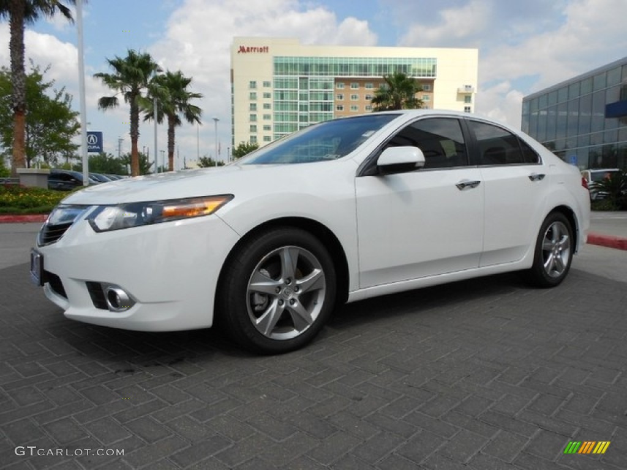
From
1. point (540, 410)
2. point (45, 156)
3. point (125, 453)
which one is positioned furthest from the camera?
point (45, 156)

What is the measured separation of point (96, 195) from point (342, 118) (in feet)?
6.85

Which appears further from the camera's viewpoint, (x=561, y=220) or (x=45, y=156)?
(x=45, y=156)

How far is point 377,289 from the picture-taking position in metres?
3.42

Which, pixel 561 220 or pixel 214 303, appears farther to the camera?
pixel 561 220

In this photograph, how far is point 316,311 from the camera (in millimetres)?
3133

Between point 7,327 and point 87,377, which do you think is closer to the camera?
point 87,377

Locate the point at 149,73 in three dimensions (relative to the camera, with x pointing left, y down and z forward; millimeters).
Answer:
(10845, -10683, 33000)

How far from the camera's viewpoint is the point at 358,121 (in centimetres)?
396

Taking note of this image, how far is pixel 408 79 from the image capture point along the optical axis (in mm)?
41031

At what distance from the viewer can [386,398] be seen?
8.05 ft

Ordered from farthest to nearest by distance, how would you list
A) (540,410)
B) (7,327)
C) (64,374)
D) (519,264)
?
(519,264), (7,327), (64,374), (540,410)

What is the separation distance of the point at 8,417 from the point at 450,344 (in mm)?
2479

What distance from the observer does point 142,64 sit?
32312 millimetres

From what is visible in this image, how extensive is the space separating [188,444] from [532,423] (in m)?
1.49

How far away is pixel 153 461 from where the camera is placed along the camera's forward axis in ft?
6.31

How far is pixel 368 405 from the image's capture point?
7.82 ft

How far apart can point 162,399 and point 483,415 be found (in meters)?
1.53

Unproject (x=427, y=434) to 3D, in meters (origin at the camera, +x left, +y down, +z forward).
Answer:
(-0.48, 0.85, 2.12)

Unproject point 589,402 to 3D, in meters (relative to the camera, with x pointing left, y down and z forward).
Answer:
(-1.34, 0.81, 2.42)

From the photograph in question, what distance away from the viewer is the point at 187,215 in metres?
2.69

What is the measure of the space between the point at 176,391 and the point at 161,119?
39921 millimetres

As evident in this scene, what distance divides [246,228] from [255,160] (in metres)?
1.27
